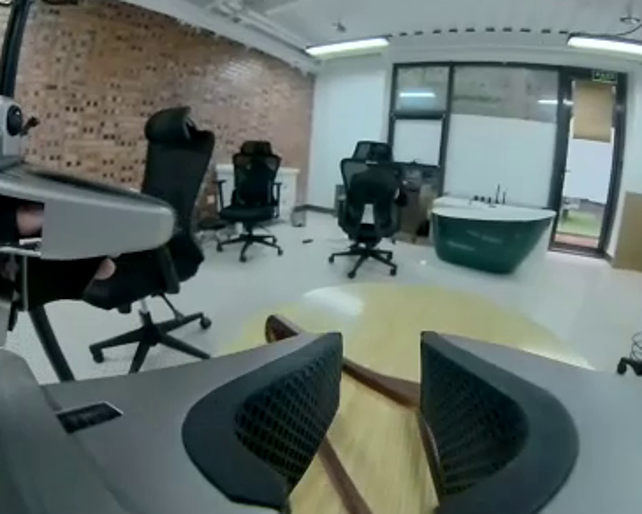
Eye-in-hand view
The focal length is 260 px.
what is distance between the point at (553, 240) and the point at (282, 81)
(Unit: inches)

335.6

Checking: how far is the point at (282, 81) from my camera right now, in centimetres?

653.3

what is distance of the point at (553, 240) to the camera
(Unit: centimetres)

507.6

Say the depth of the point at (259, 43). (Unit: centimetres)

542.0

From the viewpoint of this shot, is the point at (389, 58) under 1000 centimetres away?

yes

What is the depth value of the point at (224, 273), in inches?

168.5

